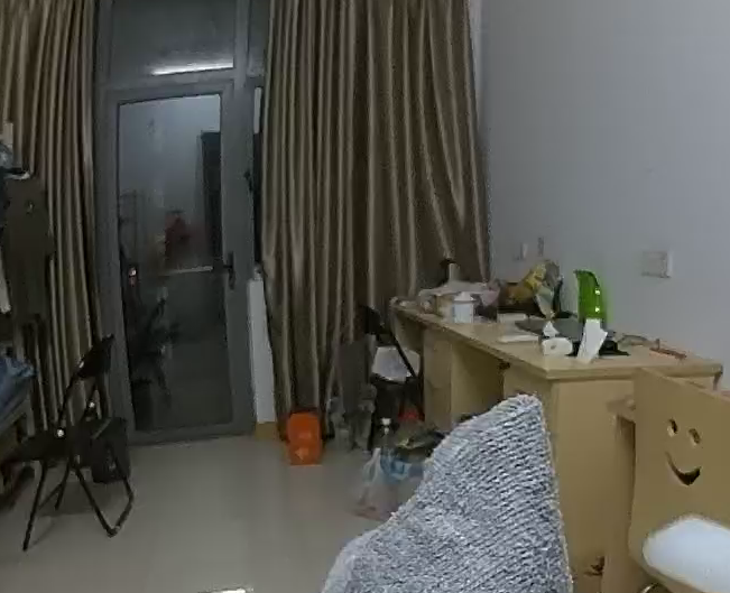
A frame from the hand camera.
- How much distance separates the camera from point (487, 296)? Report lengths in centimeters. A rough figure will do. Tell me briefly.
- The camera is separated from point (487, 296) by 293 cm.
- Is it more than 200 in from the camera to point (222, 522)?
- No.
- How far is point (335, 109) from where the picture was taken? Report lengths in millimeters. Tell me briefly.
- The camera sees point (335, 109) at a depth of 3639 mm.
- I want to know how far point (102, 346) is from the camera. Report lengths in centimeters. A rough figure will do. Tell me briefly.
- The depth of point (102, 346) is 257 cm.
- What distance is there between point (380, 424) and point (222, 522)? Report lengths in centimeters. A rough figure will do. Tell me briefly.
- The segment joining point (380, 424) and point (222, 522) has a length of 84 cm.
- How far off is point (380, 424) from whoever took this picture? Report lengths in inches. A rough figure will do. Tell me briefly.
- Along the camera's viewing axis, point (380, 424) is 119 in out.
